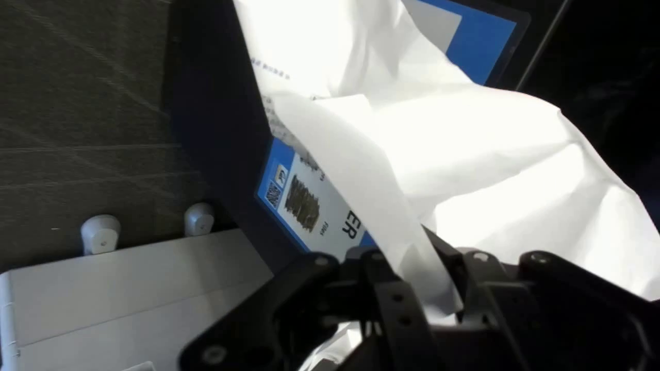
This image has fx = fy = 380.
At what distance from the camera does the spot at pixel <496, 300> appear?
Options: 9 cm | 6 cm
9 cm
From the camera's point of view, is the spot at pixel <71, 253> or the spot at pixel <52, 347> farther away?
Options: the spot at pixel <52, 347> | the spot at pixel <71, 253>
the spot at pixel <71, 253>
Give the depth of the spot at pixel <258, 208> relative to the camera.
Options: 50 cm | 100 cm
50 cm
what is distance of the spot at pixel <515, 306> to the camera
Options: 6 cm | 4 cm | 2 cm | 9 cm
9 cm
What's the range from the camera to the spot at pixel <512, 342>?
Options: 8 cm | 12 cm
8 cm
